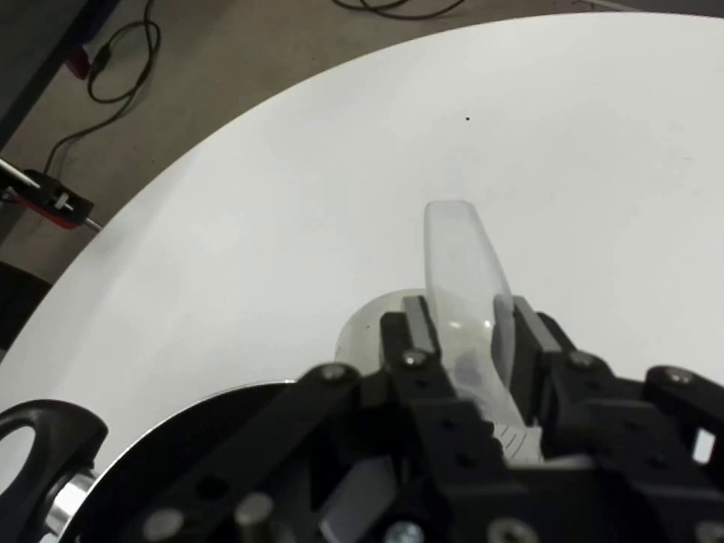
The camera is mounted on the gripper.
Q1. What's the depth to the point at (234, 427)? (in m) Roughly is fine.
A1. 0.29 m

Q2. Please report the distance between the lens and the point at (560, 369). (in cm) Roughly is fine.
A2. 13 cm

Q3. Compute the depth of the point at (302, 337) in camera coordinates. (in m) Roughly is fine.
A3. 0.41 m

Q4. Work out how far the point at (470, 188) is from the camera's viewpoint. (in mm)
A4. 422 mm

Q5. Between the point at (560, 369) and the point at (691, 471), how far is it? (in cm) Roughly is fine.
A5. 4 cm

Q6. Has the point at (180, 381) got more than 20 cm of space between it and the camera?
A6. Yes

